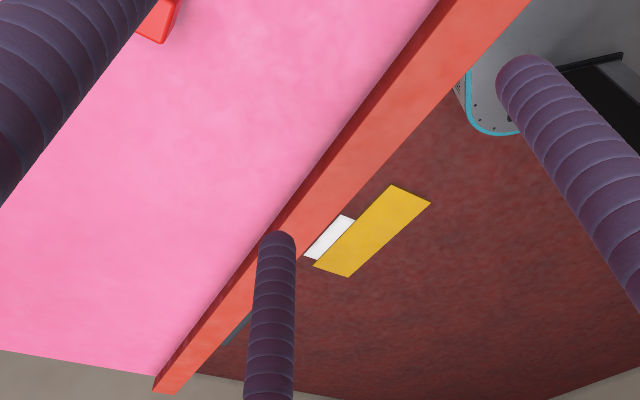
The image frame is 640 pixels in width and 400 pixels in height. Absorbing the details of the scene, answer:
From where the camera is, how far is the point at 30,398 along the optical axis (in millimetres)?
2365

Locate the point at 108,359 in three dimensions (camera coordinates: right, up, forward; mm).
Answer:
(-514, -387, 952)

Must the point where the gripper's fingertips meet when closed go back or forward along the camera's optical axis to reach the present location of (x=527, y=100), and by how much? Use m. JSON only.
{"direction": "back", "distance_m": 0.031}

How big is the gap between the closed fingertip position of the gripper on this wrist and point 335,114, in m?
0.351

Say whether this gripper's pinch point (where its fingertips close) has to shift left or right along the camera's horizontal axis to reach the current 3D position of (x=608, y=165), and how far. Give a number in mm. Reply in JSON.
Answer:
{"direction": "right", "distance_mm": 62}

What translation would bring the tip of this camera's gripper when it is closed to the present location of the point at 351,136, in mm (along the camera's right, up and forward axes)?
(38, 45, 324)

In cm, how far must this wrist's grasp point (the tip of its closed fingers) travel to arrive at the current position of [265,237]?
6.2

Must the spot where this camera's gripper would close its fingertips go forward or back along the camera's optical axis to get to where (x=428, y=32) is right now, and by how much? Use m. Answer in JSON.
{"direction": "forward", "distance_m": 0.246}

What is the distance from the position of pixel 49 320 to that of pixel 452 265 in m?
1.771

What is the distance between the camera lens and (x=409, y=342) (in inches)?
105.81

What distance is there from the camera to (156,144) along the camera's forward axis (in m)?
0.505

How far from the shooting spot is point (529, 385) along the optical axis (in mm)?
3330

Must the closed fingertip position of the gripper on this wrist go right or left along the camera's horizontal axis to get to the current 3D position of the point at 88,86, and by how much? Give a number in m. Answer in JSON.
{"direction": "left", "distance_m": 0.038}

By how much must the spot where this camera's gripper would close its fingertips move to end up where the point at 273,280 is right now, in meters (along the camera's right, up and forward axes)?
(-0.017, -0.061, 0.018)

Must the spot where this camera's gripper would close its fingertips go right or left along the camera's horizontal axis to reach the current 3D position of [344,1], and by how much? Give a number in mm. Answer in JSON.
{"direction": "right", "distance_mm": 26}

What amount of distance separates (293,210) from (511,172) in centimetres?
134.3

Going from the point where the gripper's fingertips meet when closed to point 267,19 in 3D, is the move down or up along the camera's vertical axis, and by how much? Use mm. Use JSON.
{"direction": "up", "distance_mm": 154}

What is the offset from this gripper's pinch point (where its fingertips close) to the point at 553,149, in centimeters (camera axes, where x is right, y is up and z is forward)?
(5.7, -1.7, -4.4)

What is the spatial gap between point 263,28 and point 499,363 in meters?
3.270

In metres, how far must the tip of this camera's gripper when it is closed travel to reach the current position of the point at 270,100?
0.343
